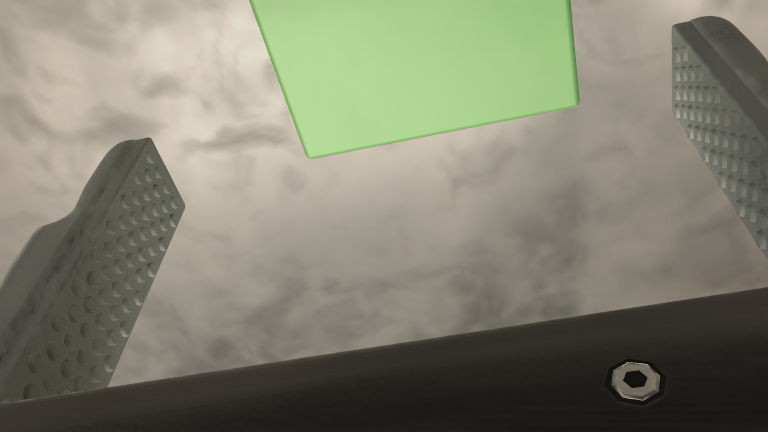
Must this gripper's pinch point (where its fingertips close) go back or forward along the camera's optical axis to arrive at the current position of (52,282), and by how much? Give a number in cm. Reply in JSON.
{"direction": "back", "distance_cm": 3.5}

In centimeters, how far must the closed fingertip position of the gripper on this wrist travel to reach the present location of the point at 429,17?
6.3

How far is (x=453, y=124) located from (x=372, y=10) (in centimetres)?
4.5

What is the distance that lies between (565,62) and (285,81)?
85mm

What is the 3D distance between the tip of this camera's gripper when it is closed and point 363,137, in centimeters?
7.6

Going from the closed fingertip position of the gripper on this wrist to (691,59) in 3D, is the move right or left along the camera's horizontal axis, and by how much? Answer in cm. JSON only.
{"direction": "right", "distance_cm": 5.2}

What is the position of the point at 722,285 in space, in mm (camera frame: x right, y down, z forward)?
(183, 38, 378)

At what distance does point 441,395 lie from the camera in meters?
0.06

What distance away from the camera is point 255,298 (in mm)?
395

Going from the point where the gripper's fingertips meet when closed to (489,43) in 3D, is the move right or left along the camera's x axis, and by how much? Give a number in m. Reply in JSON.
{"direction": "right", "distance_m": 0.027}

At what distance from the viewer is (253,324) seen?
408mm

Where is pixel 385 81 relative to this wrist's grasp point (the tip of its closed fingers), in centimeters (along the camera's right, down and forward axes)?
(-0.4, -2.1, 6.3)

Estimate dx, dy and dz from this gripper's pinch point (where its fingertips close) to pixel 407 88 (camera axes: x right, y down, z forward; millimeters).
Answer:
(3, -19, 64)

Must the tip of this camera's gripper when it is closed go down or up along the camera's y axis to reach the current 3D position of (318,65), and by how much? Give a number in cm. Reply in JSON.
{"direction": "up", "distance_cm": 2.6}

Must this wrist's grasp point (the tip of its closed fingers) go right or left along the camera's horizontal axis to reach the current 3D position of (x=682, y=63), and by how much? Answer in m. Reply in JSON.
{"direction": "right", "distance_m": 0.053}

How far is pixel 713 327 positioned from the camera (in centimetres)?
6.1

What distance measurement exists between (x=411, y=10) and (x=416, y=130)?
0.04 metres

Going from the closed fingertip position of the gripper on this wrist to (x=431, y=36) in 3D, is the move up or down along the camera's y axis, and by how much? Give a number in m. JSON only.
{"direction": "up", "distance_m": 0.033}

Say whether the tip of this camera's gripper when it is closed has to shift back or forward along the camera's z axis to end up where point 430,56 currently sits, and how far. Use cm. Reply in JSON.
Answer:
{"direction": "forward", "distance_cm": 5.8}

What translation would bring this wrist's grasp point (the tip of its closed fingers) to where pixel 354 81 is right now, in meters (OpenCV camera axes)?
(-0.014, -0.021, 0.063)
